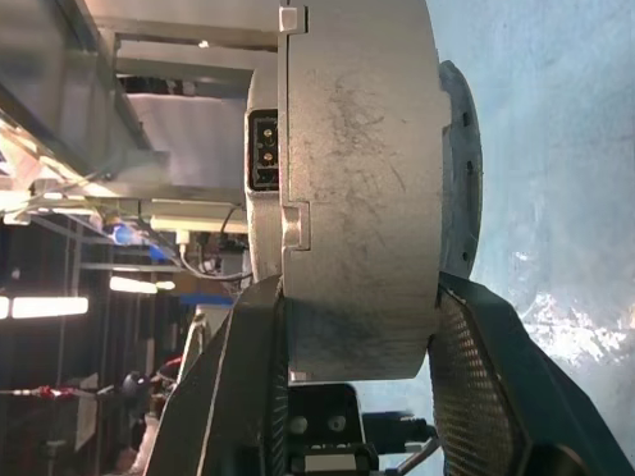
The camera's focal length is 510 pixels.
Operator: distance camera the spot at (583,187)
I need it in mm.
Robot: 217 mm from the camera.
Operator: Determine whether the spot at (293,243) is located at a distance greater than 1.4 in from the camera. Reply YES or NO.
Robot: YES
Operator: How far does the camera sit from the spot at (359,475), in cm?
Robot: It's roughly 19.6 cm from the lens.
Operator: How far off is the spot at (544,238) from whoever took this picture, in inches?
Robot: That's 9.5 in.
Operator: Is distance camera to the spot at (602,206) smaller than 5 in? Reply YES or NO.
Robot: NO
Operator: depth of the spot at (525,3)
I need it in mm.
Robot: Somewhere near 277 mm.
